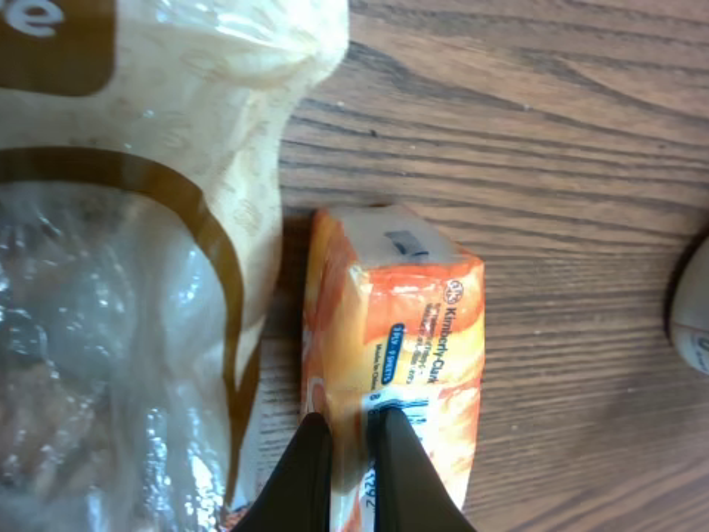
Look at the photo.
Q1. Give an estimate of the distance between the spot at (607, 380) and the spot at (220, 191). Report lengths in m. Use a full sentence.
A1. Going straight from the spot at (607, 380) to the spot at (220, 191) covers 0.171 m.

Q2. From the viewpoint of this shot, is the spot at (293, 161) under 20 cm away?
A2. yes

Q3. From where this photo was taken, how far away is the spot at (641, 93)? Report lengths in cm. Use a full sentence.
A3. The depth of the spot at (641, 93) is 15.6 cm.

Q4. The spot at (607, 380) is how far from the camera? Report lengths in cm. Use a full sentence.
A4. The z-distance from the camera to the spot at (607, 380) is 19.2 cm.

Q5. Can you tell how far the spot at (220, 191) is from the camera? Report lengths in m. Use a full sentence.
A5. In camera coordinates, the spot at (220, 191) has a depth of 0.094 m.

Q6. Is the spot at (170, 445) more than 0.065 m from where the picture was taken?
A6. yes

